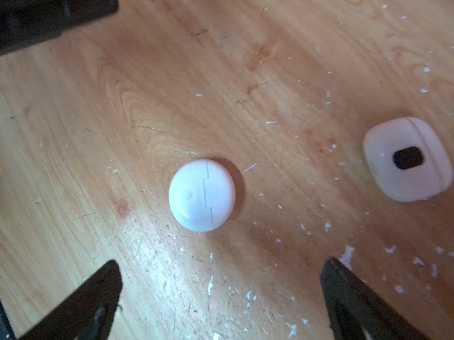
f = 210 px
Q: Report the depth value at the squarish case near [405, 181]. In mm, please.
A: 140 mm
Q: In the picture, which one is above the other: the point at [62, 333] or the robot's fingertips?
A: the robot's fingertips
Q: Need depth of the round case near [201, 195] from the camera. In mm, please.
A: 152 mm
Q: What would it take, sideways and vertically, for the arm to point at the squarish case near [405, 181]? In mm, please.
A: right: 123 mm; up: 6 mm
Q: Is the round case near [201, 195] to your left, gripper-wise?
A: yep
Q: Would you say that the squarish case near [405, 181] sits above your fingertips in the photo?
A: yep
